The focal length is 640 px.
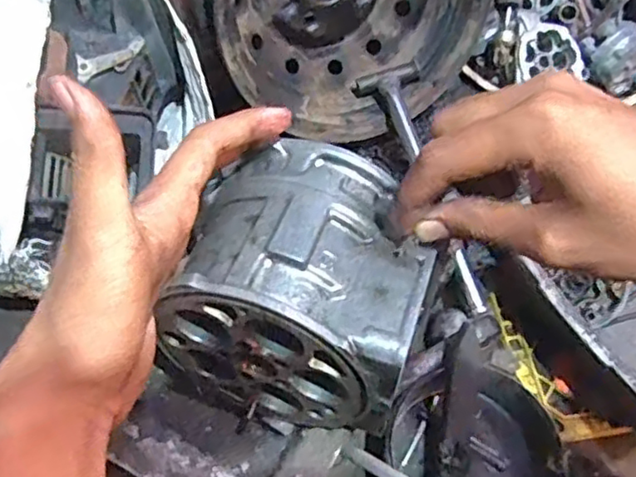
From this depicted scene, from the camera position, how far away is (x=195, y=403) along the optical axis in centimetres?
38.0

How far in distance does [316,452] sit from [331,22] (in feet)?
2.202

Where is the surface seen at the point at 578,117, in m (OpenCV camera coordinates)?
(0.098, -0.046, 0.240)

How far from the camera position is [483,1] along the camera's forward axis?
82.1cm

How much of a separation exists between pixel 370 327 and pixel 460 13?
2.205ft

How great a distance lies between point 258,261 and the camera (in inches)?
11.24

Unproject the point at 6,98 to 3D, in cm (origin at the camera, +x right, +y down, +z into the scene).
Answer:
(-30.6, -13.8, 62.5)

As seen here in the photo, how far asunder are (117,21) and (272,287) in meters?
0.556

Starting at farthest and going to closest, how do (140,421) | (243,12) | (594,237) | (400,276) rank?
(243,12) > (140,421) > (400,276) > (594,237)

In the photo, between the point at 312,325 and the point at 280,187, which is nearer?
the point at 312,325

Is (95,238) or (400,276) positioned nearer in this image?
(95,238)

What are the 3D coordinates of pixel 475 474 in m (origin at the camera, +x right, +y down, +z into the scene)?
(0.176, 0.264, 0.711)

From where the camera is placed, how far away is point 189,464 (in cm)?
35.5

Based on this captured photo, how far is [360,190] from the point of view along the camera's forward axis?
1.067 feet

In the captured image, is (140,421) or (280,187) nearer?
(280,187)

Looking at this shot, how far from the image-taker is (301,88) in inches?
33.96

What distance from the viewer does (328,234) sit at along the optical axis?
0.990 feet

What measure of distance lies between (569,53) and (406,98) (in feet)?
0.809

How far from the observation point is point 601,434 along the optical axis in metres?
0.750

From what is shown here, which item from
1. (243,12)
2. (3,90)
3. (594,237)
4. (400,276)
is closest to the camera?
(594,237)

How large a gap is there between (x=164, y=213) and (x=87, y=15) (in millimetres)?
545

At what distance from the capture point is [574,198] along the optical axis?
246 mm

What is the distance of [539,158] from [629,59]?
2.406 ft
